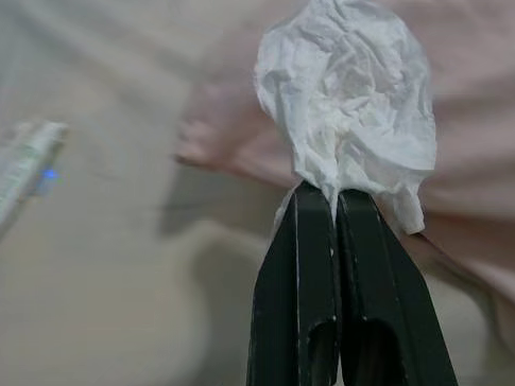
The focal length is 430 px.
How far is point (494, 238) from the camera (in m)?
0.183
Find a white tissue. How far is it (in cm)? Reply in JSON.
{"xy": [341, 69], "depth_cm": 11.9}
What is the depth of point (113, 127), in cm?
30.5
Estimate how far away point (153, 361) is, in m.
0.199
